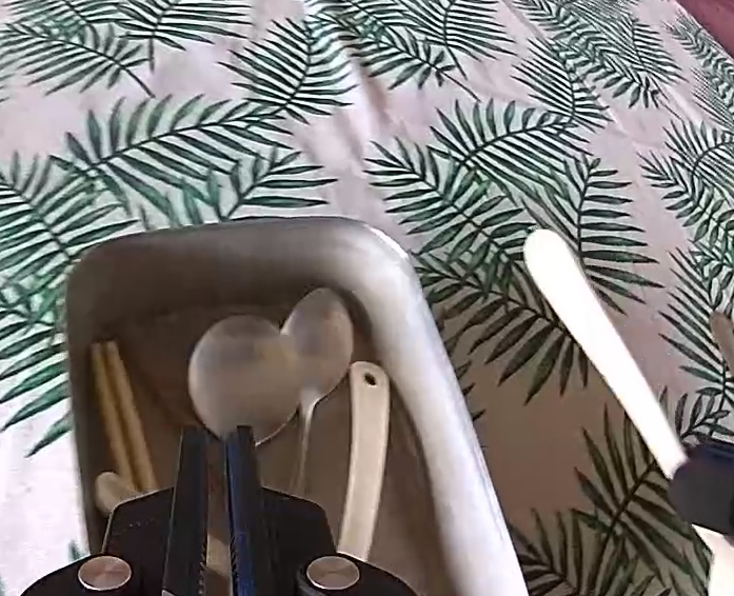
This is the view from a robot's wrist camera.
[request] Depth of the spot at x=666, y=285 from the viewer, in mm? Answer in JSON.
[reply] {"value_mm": 355}
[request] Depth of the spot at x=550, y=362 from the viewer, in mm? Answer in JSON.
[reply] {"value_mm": 300}
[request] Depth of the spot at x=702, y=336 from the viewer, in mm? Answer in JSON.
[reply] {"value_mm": 341}
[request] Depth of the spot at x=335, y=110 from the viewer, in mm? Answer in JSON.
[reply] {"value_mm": 364}
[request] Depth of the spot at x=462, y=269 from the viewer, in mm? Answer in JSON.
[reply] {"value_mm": 319}
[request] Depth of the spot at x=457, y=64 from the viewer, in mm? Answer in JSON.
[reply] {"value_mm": 428}
